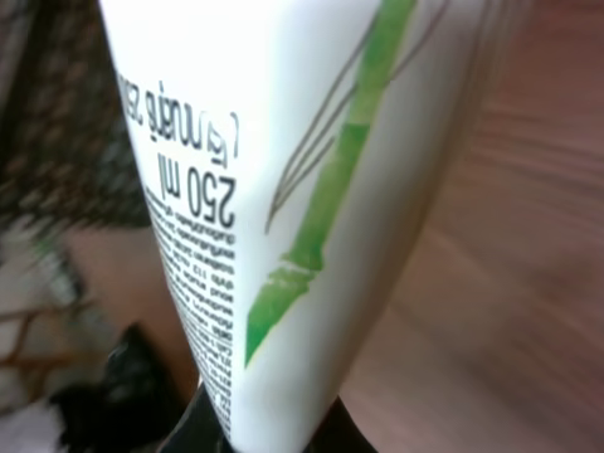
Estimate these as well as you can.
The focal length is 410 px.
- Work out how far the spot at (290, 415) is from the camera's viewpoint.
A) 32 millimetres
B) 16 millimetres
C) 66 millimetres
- C
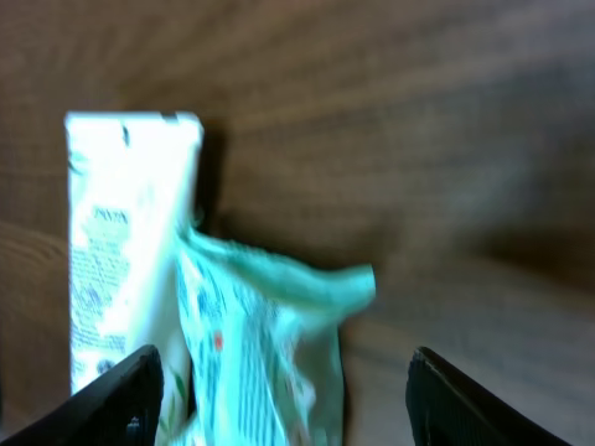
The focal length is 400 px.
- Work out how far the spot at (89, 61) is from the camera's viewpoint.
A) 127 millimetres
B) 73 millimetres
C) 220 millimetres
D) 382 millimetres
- C
